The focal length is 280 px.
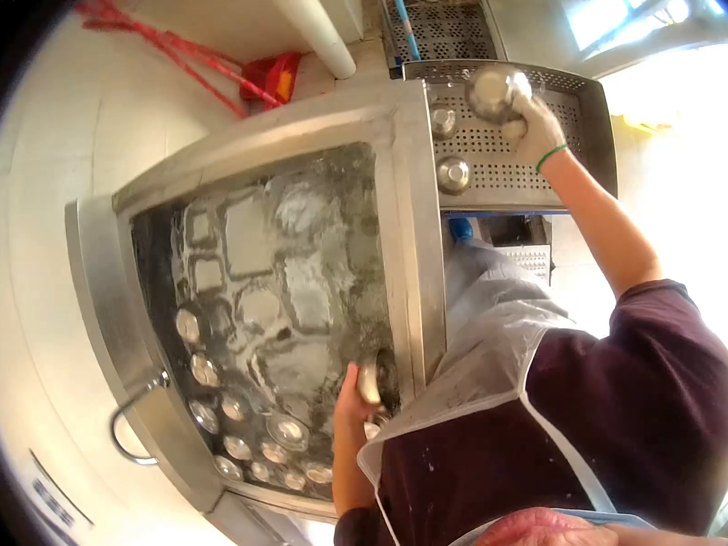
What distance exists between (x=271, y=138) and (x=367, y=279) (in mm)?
271

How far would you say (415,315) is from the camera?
398 millimetres

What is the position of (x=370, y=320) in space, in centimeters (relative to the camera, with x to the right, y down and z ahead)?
(1.0, 7.5, 44.3)

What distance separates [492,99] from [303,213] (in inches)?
13.46

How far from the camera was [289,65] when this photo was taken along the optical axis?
1.041 meters

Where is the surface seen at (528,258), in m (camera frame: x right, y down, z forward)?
(0.745, -0.073, 1.117)

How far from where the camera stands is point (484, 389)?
0.213m

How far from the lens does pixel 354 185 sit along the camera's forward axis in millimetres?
393

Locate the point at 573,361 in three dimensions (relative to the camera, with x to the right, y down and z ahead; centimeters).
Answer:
(15.7, 6.6, 15.9)

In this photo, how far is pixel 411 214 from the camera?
1.197ft

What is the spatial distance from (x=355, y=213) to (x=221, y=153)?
26.2cm

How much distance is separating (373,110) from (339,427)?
1.642ft

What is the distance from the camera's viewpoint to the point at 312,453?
22.28 inches

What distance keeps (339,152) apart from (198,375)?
584mm

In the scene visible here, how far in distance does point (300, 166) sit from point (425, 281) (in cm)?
25.4

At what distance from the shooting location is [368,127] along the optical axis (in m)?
0.350

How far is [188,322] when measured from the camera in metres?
0.531

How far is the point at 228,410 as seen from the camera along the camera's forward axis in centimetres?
58.4
